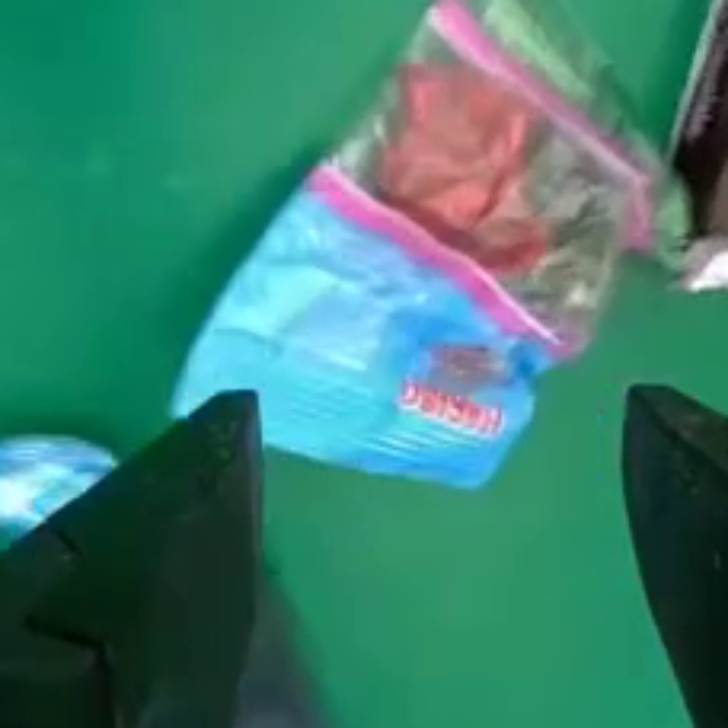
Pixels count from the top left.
Question: Suppose a pointer is wrongly resting on the lollipop instead of the blue-wrapped sweet. To fix it, should it slide right or left in the picture? Return JSON.
Answer: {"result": "right"}

Question: Wiping the photo from its left edge toward its right edge, which gets reached sooner, the lollipop or the blue-wrapped sweet? Return JSON.
Answer: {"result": "the lollipop"}

Question: In pixel coordinates with the origin at the top-left and y increasing downward, which has the smaller y value: the blue-wrapped sweet or the lollipop? Return JSON.
Answer: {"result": "the blue-wrapped sweet"}

Question: A scanner reads this picture one horizontal line at a time, beginning with the top line. Which of the lollipop or the blue-wrapped sweet does it reach first? Return JSON.
Answer: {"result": "the blue-wrapped sweet"}

